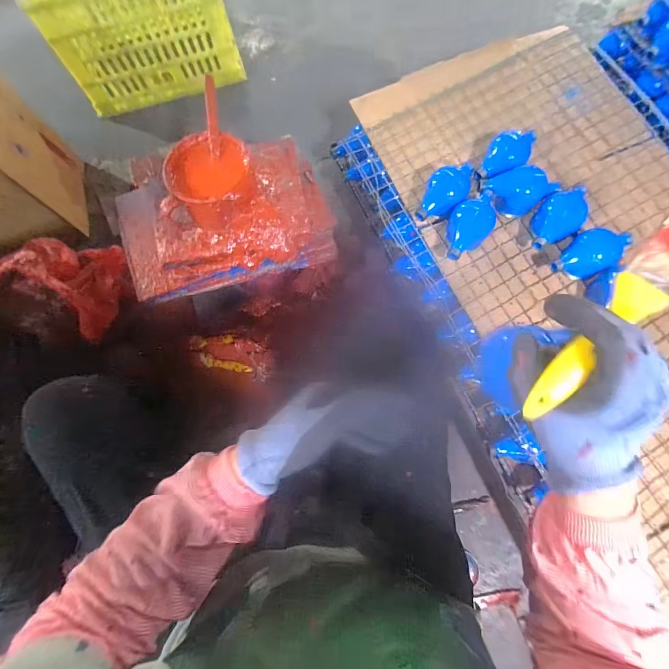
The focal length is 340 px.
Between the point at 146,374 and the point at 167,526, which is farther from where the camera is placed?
the point at 146,374

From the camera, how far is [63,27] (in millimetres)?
852

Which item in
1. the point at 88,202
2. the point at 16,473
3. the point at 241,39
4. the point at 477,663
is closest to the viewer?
the point at 477,663

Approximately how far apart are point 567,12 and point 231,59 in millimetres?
1126

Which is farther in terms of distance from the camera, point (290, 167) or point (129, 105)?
point (129, 105)

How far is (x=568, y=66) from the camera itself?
2.627 feet

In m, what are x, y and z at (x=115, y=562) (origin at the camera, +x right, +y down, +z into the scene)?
(-0.178, 0.185, 0.278)

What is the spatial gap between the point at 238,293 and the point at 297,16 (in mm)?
1025

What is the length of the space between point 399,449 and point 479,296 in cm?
38.6

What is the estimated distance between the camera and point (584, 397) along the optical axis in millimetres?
232

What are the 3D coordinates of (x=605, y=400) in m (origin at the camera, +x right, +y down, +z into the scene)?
(0.177, 0.043, 0.223)

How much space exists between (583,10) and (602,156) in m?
0.83

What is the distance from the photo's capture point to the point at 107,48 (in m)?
0.92

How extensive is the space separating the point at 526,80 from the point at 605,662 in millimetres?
1032

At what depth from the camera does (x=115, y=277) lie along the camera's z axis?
2.467ft

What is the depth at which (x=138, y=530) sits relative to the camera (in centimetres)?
28.6

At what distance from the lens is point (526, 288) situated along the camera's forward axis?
0.69 m

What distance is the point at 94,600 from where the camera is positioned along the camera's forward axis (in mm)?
267

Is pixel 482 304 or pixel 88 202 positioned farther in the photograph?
pixel 88 202

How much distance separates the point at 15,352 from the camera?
0.71m

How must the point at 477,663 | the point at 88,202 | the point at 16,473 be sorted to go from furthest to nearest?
the point at 88,202 → the point at 16,473 → the point at 477,663

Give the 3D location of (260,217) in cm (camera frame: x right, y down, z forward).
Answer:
(-12.3, -19.7, 57.4)

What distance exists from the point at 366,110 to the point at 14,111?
2.672ft
